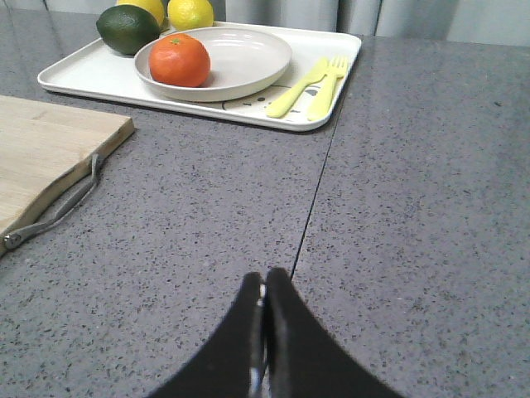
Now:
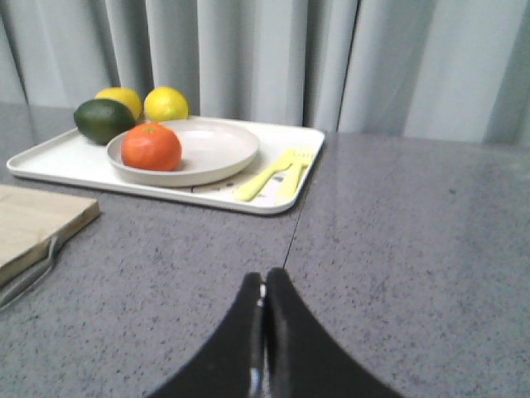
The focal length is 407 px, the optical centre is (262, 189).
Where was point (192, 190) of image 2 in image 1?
[223, 105]
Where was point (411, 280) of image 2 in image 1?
[447, 199]
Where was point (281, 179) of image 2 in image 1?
[315, 92]
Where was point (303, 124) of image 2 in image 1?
[337, 28]
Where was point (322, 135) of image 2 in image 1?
[358, 41]
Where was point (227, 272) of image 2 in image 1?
[262, 190]
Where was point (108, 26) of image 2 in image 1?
out of view
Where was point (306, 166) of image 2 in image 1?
[341, 77]
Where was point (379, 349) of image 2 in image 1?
[412, 265]
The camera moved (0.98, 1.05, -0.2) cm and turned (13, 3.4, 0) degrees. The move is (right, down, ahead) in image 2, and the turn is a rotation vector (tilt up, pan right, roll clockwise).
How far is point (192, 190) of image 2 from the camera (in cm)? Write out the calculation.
Same point in image 1: (223, 105)
Lens distortion: small
Corrected for the turn = (223, 105) rotated by (-13, -3.4, 0) degrees = (199, 198)
Shift in y = 198 - 190 = 8 px, too small to triangulate
Depth by eye ~ 48.7 cm
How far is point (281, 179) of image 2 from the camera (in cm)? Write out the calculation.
Same point in image 1: (315, 92)
Lens distortion: small
Corrected for the turn = (315, 92) rotated by (-13, -3.4, 0) degrees = (289, 186)
Shift in x = 289 - 281 = 8 px, too small to triangulate
Depth by eye ~ 51.6 cm
